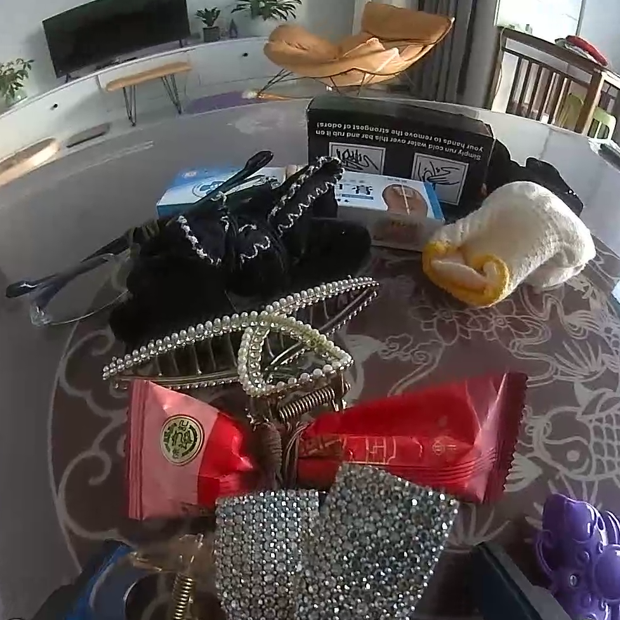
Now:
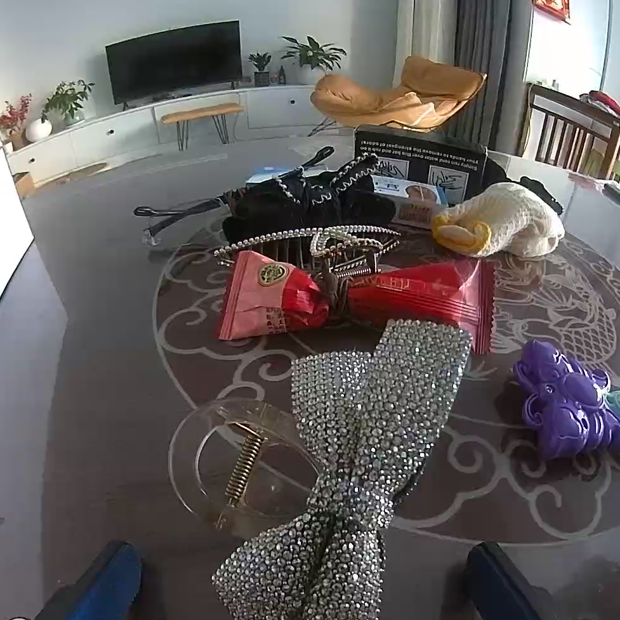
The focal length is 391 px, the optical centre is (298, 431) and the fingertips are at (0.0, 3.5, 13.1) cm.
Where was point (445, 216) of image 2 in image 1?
[442, 241]
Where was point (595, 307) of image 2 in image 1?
out of view
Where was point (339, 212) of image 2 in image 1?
[285, 267]
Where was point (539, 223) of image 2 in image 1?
[569, 251]
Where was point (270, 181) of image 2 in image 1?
[178, 221]
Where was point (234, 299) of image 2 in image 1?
[138, 463]
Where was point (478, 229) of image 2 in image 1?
[490, 268]
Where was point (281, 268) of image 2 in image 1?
[192, 428]
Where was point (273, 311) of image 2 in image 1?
[189, 505]
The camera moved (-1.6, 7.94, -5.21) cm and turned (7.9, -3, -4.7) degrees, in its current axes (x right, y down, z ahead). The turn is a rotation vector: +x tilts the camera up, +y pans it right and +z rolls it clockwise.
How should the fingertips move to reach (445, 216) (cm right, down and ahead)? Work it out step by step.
In image 1: (442, 241)
Lens distortion: too large to triangulate
Estimated depth: about 20.5 cm
Right of the camera: about 9.3 cm
Down from the camera: about -13.5 cm
Offset = (right, down, depth) - fingertips = (9.3, -13.5, 20.5) - (0.0, 3.5, 13.1) = (9.3, -17.0, 7.4) cm
Would the fingertips close on that exact spot? no
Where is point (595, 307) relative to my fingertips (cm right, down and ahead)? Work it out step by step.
In image 1: out of view, so can't triangulate
Estimated depth: about 19.3 cm
Right of the camera: about 19.7 cm
Down from the camera: about -8.2 cm
Offset = (right, down, depth) - fingertips = (19.7, -8.2, 19.3) - (0.0, 3.5, 13.1) = (19.7, -11.7, 6.2) cm
Would the fingertips close on that exact spot? no
